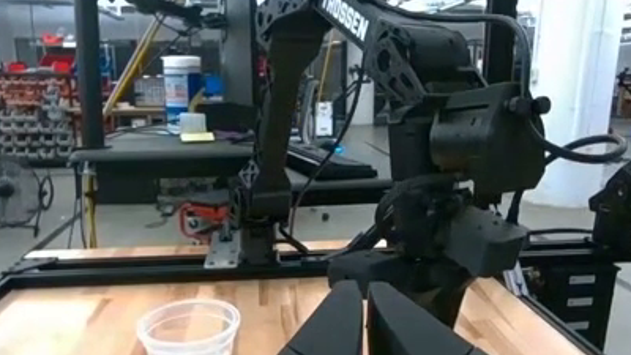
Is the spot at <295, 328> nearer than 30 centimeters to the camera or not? Nope
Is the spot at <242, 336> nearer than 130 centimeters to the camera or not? Yep
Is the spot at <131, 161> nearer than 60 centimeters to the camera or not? Nope
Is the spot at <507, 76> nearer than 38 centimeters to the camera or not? Nope
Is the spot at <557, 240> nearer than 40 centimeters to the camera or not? Nope
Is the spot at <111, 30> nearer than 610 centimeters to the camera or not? Yep
